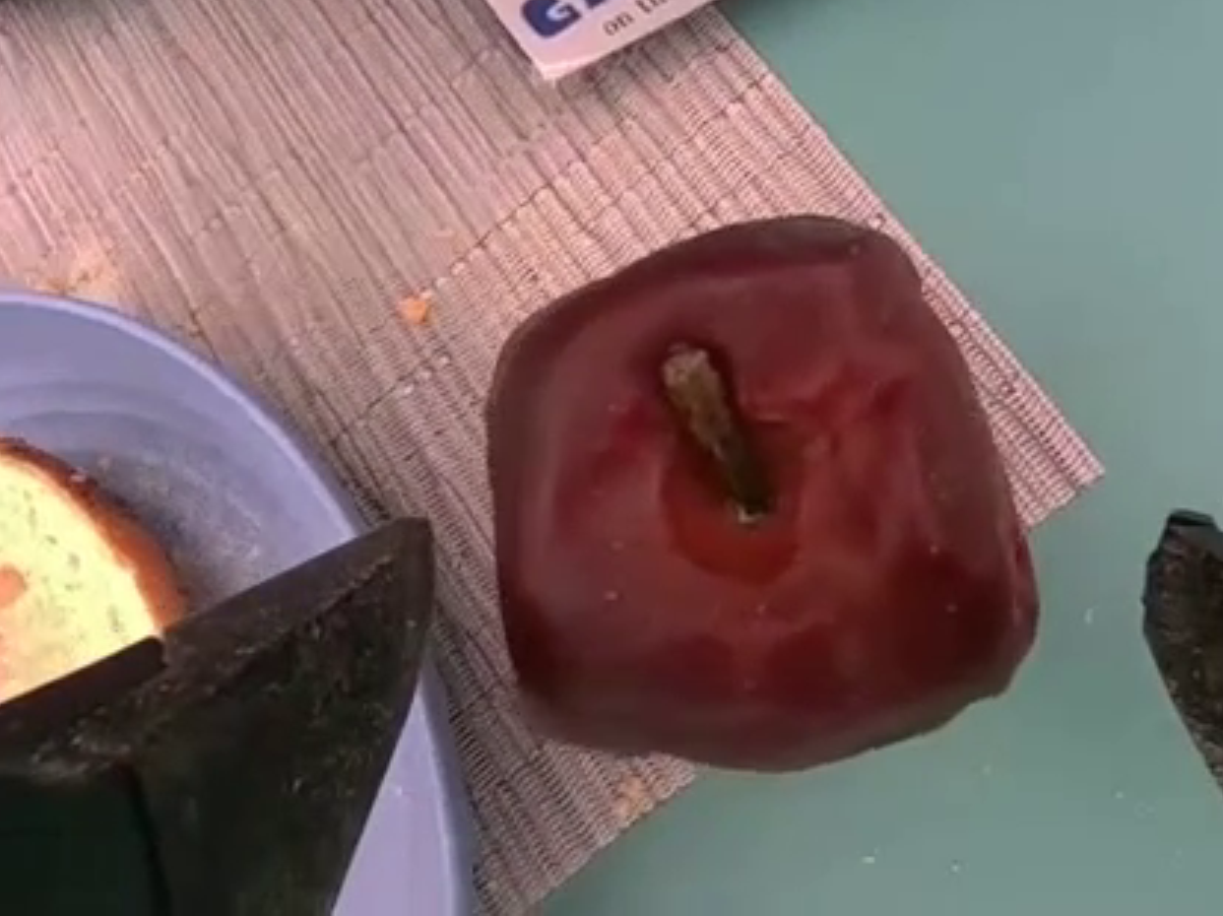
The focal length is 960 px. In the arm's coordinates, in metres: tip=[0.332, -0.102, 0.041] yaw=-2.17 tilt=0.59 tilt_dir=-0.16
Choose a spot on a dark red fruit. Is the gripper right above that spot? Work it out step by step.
Dark red fruit: at (757, 491)
Going straight down, the gripper lands at: (780, 551)
Offset right in the picture ≈ 0.002 m
Offset up in the picture ≈ 0.005 m
Picture right, in the arm's axes = (cos(yaw), sin(yaw)) = (cos(-2.17), sin(-2.17)) = (-0.564, -0.826)
Picture up, in the arm's axes = (-sin(yaw), cos(yaw)) = (0.826, -0.564)
Move = offset right · picture right + offset up · picture up = 0.002 · (-0.564, -0.826) + 0.005 · (0.826, -0.564) = (0.003, -0.004) m
Target = tip + move = (0.332, -0.102) + (0.003, -0.004) = (0.335, -0.106) m
Distance to move = √(0.003² + (-0.004)²) = 0.005 m
Lined up (within 0.02 m)? 0.005 < 0.02, so yes
